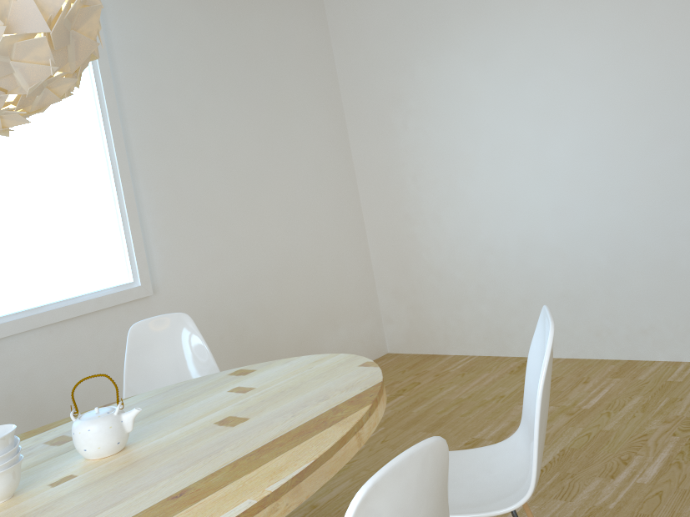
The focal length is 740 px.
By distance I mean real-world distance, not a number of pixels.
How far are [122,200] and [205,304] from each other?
31.3 inches

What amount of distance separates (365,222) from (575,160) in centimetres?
165

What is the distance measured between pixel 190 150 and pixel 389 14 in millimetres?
1693

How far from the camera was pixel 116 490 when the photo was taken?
1.73 metres

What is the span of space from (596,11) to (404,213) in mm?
1830

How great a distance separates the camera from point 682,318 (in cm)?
408

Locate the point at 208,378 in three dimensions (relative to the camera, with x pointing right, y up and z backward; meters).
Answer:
(-0.48, -0.42, -2.62)

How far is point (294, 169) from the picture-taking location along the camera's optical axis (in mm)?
4879

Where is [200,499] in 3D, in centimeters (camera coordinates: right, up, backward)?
(-30, -50, -160)

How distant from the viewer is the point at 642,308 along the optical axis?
421 centimetres

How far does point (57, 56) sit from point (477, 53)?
3.38m

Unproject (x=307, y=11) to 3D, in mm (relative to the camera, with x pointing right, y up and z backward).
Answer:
(-264, 1736, -5063)

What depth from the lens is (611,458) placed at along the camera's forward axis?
3.13 meters

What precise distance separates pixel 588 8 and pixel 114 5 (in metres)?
2.62

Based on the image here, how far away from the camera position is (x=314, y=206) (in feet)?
16.4

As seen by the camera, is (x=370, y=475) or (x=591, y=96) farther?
(x=591, y=96)

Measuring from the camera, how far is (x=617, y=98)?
4.04 metres

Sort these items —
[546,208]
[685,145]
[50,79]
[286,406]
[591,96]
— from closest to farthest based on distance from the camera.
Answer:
1. [50,79]
2. [286,406]
3. [685,145]
4. [591,96]
5. [546,208]

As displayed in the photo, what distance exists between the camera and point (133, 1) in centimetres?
400

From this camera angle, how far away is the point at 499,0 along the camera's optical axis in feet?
14.3

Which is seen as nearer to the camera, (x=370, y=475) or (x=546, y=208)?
(x=370, y=475)

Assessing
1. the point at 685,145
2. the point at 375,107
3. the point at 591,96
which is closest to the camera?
the point at 685,145

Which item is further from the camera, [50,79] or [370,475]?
[370,475]
